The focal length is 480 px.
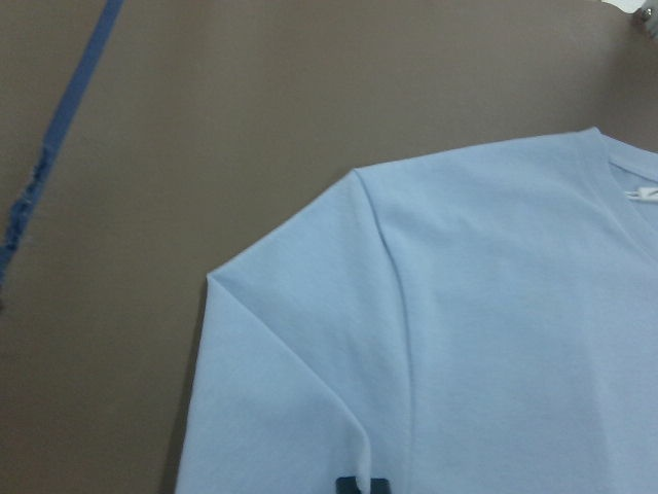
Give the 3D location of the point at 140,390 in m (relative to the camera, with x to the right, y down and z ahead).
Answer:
(-0.079, 0.058, 0.199)

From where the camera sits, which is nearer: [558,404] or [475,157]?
[558,404]

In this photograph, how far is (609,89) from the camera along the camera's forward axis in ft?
1.065

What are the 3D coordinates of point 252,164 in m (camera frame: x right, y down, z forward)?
(-0.041, -0.046, 0.256)

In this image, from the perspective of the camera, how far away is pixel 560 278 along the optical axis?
252 mm

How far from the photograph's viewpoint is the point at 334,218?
246mm

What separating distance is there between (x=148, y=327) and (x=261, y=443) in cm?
7.0

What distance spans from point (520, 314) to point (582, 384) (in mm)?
42

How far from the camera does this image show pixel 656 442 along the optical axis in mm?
220

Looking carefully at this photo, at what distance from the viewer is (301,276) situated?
231 mm

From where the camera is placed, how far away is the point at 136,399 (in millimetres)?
197

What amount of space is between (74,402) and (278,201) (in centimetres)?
12.9

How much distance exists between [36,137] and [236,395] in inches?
6.62

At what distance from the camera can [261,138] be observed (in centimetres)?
26.4

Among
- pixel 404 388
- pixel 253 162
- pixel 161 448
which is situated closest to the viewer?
pixel 161 448

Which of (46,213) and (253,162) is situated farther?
(253,162)

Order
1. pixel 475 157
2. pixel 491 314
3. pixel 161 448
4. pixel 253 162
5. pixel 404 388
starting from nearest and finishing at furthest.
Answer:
pixel 161 448
pixel 404 388
pixel 491 314
pixel 253 162
pixel 475 157

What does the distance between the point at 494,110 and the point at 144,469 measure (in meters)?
0.271

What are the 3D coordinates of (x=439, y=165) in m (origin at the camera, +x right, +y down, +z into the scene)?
(0.062, -0.048, 0.272)

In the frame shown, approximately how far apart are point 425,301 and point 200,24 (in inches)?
8.50

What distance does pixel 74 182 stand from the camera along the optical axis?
236 millimetres

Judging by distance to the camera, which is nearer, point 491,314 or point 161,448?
point 161,448

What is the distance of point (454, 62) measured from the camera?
0.314 meters
